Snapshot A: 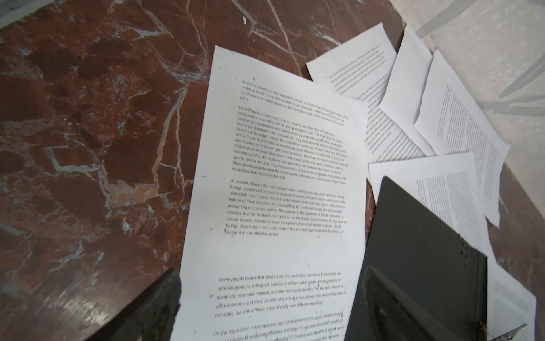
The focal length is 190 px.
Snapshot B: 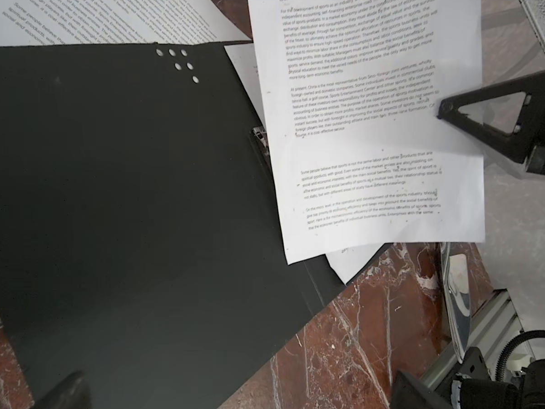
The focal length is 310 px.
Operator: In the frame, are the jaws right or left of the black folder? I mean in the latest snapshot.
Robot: right
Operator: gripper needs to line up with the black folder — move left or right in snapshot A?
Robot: right
